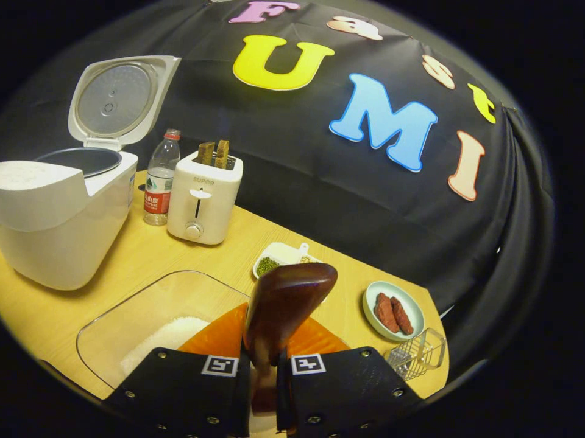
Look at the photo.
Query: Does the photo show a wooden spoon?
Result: Yes
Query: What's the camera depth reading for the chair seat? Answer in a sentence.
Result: There isn't a chair seat in this view.
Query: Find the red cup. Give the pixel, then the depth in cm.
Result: I can't answer that: there isn't a red cup in the photo.
